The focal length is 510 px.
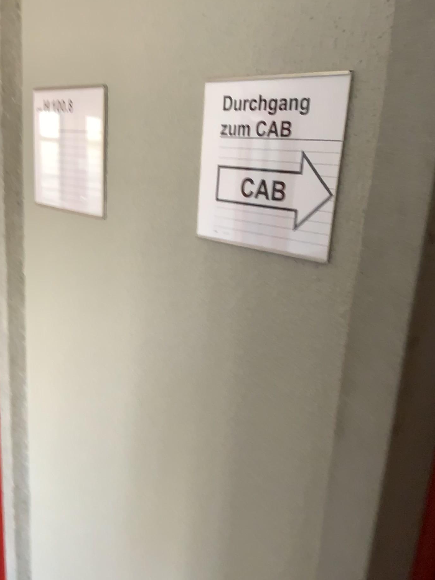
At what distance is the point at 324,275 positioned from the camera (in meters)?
0.61

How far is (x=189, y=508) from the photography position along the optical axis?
838mm

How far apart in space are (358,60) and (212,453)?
1.88 feet

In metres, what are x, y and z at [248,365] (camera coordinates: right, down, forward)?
(0.04, 0.10, 0.71)

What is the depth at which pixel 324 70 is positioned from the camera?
0.57m

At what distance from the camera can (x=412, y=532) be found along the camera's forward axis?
2.13ft

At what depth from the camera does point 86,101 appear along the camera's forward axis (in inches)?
34.0

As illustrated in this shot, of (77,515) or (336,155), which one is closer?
(336,155)

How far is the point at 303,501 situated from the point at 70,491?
0.60 meters

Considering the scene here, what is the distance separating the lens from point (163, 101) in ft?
2.45

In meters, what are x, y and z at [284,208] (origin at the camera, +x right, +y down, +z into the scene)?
(0.08, -0.10, 0.63)

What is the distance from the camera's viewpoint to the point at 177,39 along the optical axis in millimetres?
712

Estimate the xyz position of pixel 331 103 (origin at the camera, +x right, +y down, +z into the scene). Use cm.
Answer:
(13, -21, 57)

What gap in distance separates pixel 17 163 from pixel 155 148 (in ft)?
1.26

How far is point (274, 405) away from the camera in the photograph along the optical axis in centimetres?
69

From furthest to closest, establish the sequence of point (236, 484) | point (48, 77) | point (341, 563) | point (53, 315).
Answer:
point (53, 315), point (48, 77), point (236, 484), point (341, 563)

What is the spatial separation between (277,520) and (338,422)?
0.22 meters

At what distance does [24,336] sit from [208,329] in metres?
0.54

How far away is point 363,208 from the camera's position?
56 cm

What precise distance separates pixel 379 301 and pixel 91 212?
1.81 ft

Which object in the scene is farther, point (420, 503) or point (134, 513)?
point (134, 513)

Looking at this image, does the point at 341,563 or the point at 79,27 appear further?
the point at 79,27

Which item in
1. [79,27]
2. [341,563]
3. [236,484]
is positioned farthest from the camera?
[79,27]
